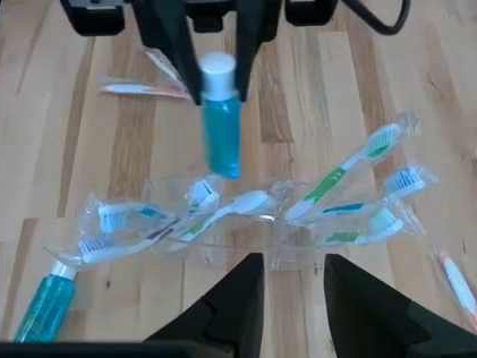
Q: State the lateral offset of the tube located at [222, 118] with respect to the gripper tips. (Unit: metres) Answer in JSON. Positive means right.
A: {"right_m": -0.034}
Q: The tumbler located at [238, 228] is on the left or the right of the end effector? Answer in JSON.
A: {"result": "left"}
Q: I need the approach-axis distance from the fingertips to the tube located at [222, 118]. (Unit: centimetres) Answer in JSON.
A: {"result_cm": 13.8}
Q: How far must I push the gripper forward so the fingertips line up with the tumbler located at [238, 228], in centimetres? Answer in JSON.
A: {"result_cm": 27.0}
